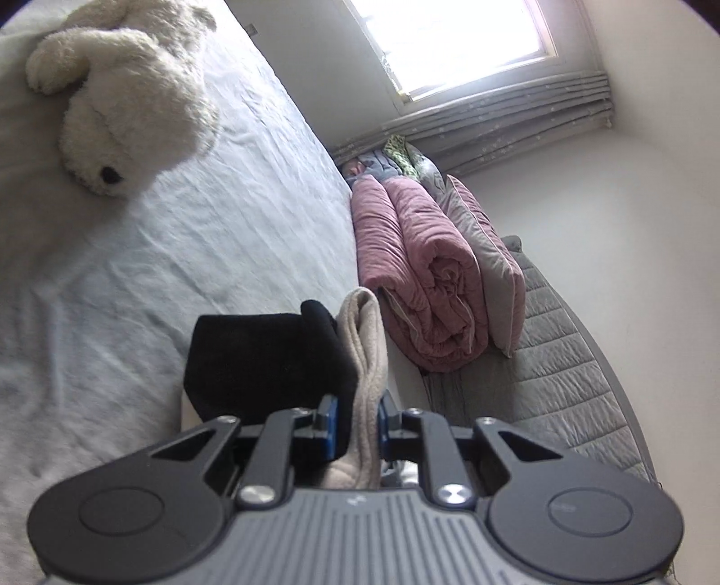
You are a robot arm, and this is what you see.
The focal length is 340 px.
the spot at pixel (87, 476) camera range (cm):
5.2
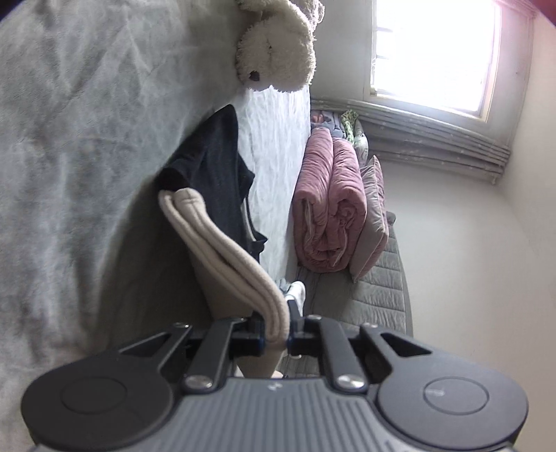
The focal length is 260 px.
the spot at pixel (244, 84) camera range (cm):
33.3
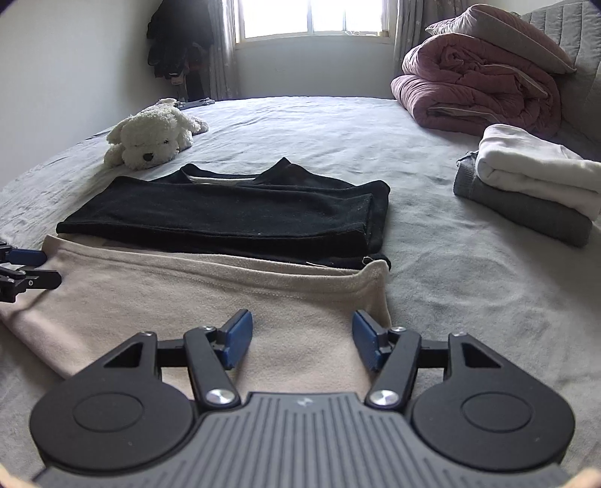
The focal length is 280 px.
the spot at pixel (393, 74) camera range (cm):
180.6
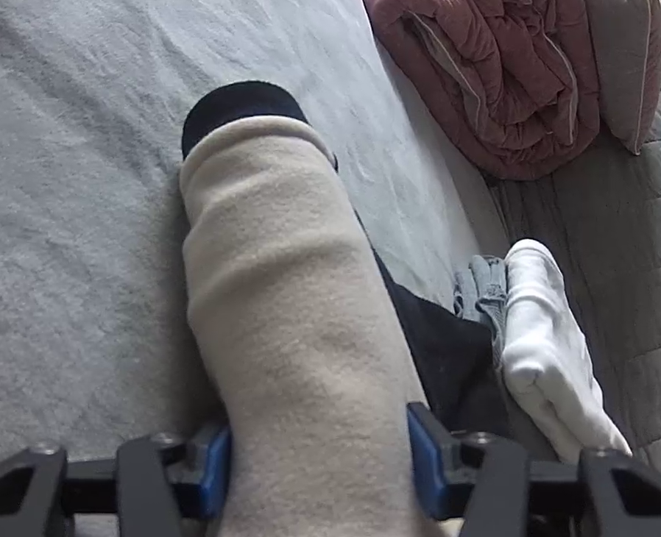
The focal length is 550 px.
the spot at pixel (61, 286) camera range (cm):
12.4
